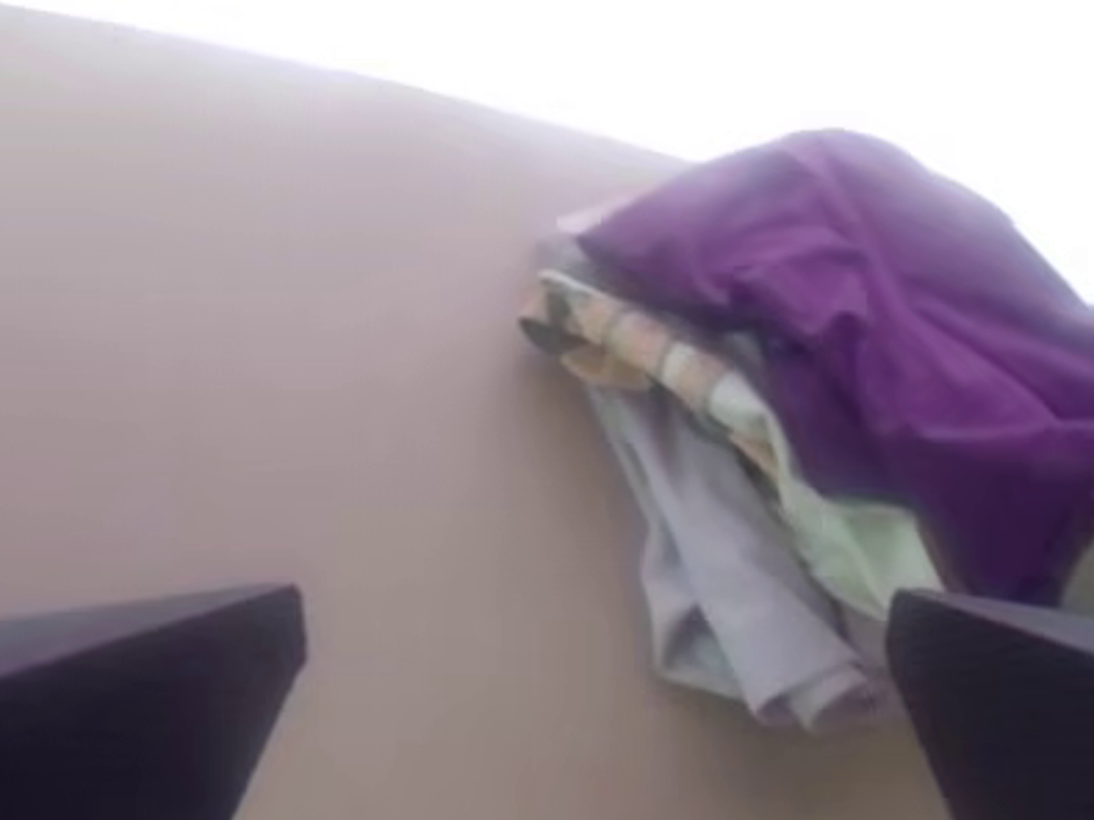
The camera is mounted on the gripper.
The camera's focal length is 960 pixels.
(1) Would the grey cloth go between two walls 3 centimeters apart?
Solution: No
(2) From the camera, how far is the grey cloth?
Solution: 36.4 centimeters
